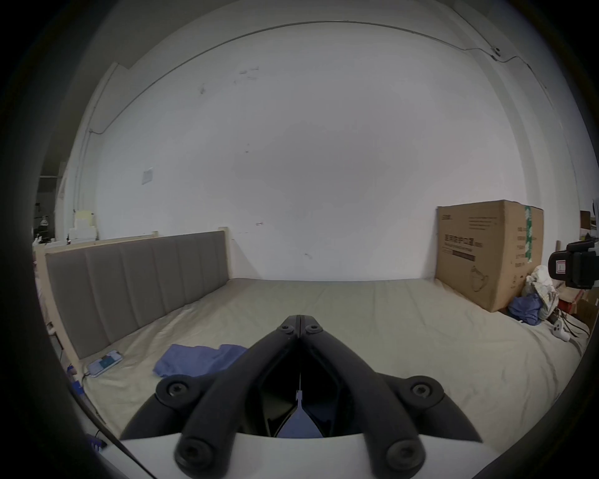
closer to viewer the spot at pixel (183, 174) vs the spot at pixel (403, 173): spot at pixel (403, 173)
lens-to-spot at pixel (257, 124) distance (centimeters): 113.5
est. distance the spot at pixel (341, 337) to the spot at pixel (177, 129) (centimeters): 210.9
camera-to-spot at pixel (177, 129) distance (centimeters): 126.1
